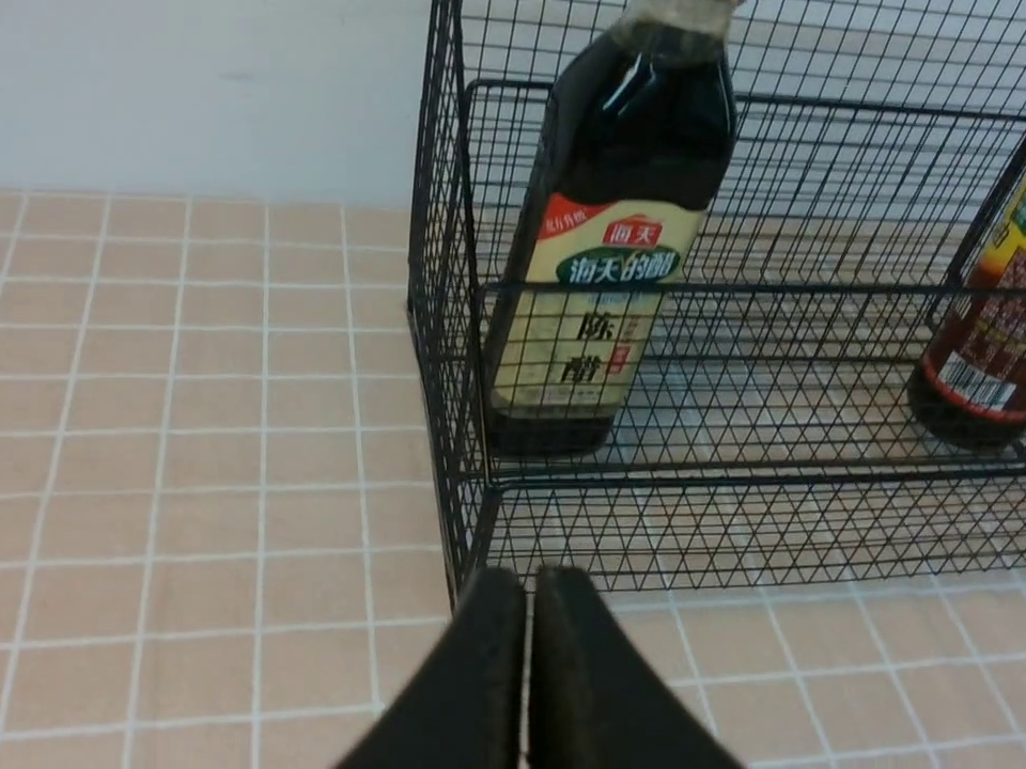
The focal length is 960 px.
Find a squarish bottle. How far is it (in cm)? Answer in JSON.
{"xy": [639, 129], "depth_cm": 35.8}
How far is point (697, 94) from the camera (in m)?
0.355
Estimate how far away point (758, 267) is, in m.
0.656
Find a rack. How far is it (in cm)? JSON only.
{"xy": [787, 505], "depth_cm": 50.7}
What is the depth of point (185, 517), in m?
0.445
